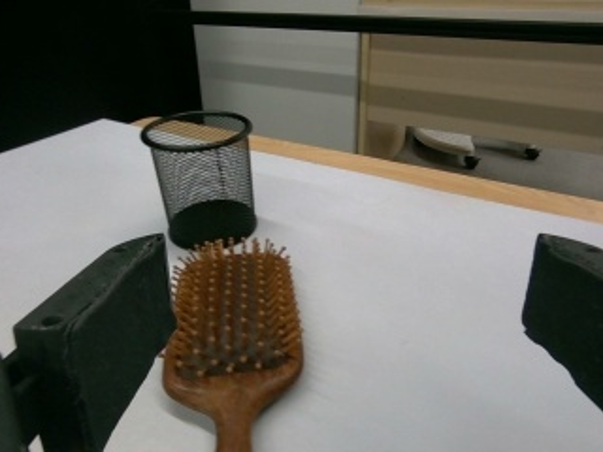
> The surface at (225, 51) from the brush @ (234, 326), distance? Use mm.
1683 mm
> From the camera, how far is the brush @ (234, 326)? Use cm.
25.0 cm
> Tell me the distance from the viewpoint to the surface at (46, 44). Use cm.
102.9 cm
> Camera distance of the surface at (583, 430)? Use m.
0.208 m
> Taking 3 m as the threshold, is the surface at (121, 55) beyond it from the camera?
no
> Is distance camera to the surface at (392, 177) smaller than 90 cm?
yes
